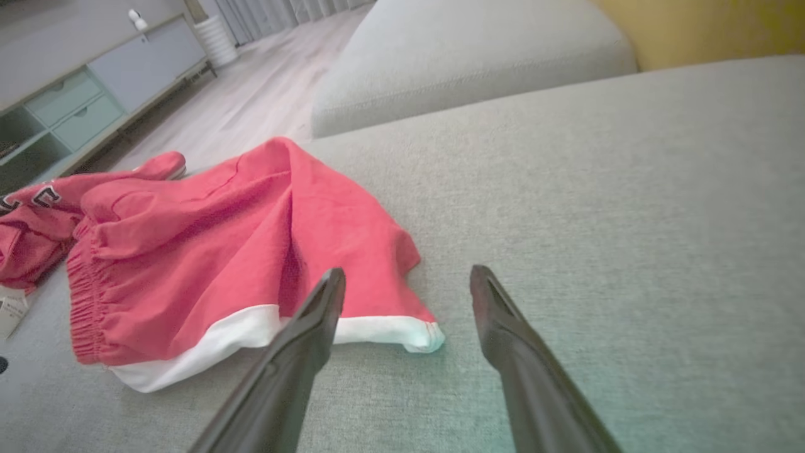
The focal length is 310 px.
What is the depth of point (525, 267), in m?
0.174
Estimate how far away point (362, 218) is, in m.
0.177
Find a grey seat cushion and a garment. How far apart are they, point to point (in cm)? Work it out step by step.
Grey seat cushion: at (445, 54), depth ≈ 50.7 cm
Garment: at (205, 250), depth ≈ 19.7 cm
Difference in the image plane ≈ 38.0 cm
Depth difference = 50.7 - 19.7 = 31.0 cm
Straight-line distance = sqrt(difference in the image plane^2 + depth difference^2) = sqrt(38.0^2 + 31.0^2) = 49.0 cm
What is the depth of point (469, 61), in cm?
48.4
